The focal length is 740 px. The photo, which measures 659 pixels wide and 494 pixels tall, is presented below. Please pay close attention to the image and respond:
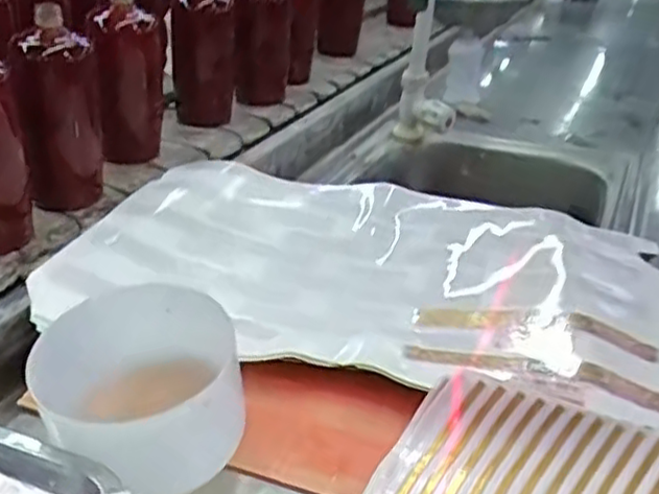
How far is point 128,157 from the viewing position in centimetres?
90.9

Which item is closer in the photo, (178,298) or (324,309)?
(178,298)

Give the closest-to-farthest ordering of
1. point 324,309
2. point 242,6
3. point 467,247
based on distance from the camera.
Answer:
point 324,309 < point 467,247 < point 242,6

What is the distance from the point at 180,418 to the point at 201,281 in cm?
25.3

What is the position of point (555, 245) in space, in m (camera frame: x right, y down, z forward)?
(0.214, -0.001, 0.713)

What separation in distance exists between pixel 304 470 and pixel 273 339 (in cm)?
14.3

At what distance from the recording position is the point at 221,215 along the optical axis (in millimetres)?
754

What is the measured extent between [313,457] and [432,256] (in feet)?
0.975

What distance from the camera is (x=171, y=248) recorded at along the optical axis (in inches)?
27.20

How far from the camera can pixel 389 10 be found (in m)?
2.101

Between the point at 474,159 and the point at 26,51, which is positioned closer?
the point at 26,51

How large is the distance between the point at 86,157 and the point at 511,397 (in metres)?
0.491

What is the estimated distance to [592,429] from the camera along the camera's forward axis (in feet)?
1.556

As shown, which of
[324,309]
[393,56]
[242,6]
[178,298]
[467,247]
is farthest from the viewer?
[393,56]

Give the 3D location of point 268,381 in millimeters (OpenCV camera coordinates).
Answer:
(-43, 96, 525)

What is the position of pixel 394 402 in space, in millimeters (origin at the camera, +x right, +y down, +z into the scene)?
(46, 110, 521)

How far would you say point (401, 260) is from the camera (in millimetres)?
708

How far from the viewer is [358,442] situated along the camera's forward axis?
495 mm

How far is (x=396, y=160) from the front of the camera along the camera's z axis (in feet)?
3.706

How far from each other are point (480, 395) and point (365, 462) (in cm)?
8.9

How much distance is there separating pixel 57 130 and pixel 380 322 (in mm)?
377

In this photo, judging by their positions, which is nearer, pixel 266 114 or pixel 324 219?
pixel 324 219

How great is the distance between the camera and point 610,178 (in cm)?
104.4
